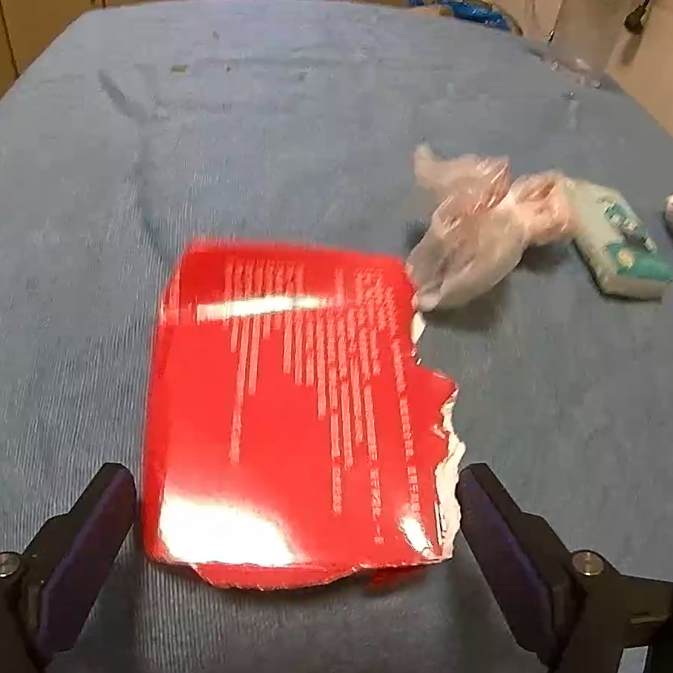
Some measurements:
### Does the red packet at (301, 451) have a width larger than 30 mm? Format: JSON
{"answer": true}

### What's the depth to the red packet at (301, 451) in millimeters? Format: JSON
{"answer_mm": 113}

